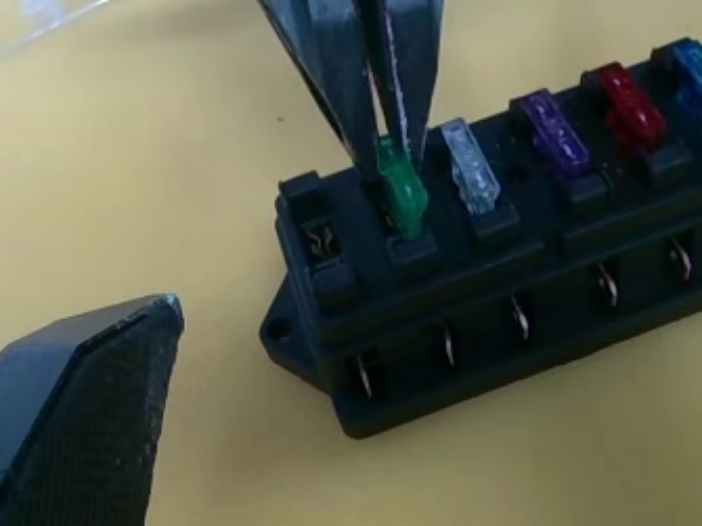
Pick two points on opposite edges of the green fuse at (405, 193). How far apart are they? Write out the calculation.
Physical span ≈ 1.9 cm
Endpoints: (393, 139), (416, 237)
Span in the image = √((416 − 393)² + (237 − 139)²) = 101 px
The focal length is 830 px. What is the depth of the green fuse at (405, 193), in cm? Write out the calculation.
Distance from the camera = focal length × physical span ÷ span in the image = 830 × 1.9 ÷ 101 = 15.6 cm
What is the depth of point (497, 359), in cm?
15.7
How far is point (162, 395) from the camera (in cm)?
9.9
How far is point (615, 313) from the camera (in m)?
0.159
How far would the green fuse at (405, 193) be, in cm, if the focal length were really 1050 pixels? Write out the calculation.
Distance from the camera = focal length × physical span ÷ span in the image = 1050 × 1.9 ÷ 101 = 19.8 cm
